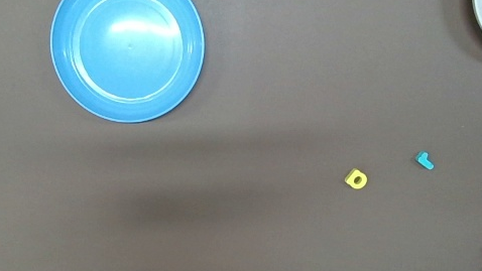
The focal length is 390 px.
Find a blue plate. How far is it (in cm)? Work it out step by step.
Position in the image: (127, 40)
Opposite edges: (50, 43), (203, 43)
Size in pixels = 203 - 50 = 153 px
Physical size ≈ 19.6 cm
Depth = focal length * physical size / size in pixels = 390 * 19.6 / 153 = 50.0 cm
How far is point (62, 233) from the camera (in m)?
0.577
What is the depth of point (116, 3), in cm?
50.8
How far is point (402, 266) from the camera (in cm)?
57.4
